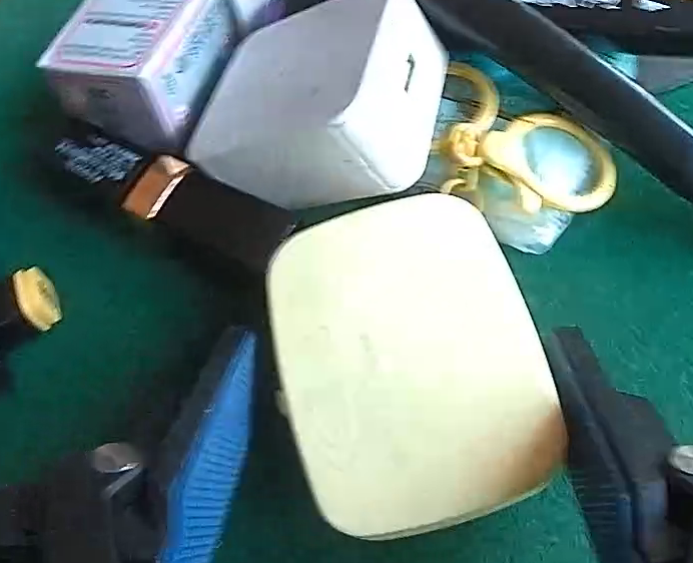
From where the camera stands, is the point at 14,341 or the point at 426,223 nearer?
the point at 426,223

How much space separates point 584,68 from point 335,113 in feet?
0.179

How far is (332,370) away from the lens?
3.92 inches

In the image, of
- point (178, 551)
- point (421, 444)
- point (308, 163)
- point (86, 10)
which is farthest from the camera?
point (86, 10)

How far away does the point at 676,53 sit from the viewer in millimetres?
127

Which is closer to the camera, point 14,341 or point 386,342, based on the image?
point 386,342

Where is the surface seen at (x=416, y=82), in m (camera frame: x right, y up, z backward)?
(0.013, 0.039, -0.116)

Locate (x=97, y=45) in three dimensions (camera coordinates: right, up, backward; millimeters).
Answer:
(-60, 54, -131)

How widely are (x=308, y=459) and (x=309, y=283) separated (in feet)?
0.100

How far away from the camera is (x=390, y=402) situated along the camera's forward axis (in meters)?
0.096

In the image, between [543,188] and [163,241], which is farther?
[163,241]

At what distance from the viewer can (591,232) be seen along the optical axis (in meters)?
0.135

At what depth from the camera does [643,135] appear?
0.118 meters

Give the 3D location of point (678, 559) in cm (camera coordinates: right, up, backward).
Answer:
(3.9, -3.6, -6.3)

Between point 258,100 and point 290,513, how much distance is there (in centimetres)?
8.3

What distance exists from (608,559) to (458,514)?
0.078ft

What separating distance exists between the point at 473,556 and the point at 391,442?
0.034 meters

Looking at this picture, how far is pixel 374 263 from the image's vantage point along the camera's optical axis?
0.106m

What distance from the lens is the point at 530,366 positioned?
9.5 centimetres

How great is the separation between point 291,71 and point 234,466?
0.078m

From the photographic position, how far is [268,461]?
4.65 inches

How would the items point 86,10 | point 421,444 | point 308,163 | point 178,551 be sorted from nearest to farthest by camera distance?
point 178,551 < point 421,444 < point 308,163 < point 86,10

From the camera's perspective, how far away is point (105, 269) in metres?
0.142
